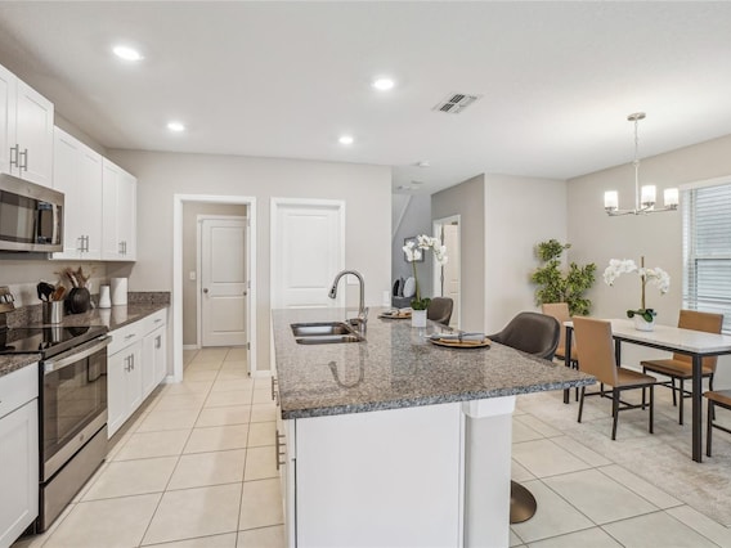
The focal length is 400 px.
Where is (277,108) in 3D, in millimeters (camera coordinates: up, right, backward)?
(1338, -712, -3245)

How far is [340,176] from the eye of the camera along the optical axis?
16.0ft

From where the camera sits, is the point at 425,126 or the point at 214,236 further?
the point at 214,236

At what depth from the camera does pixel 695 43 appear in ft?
7.45

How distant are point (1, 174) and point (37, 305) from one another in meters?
1.30

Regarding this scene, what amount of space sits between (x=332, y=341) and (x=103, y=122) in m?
2.95

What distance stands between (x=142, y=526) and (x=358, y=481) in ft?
4.67

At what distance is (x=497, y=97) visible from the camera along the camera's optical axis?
3.03m

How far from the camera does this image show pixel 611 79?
107 inches

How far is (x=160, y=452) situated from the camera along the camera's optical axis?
2.80 m

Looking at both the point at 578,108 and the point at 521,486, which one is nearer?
the point at 521,486

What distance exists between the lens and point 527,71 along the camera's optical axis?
8.59 ft

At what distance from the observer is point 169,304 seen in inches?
172

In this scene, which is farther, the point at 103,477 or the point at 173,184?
the point at 173,184

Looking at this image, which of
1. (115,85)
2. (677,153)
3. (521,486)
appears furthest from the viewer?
(677,153)

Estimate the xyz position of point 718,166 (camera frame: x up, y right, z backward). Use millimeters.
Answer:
(1063, 3493, -3937)

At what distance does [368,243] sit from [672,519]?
12.1 ft

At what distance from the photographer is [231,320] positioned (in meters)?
6.33

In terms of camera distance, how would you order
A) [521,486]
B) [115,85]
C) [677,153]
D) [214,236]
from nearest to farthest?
[521,486]
[115,85]
[677,153]
[214,236]

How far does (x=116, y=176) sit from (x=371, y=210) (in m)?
2.71

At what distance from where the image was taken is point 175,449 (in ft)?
9.33

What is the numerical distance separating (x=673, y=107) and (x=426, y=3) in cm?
249

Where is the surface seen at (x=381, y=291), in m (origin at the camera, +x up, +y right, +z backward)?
(-0.22, 0.20, -5.03)
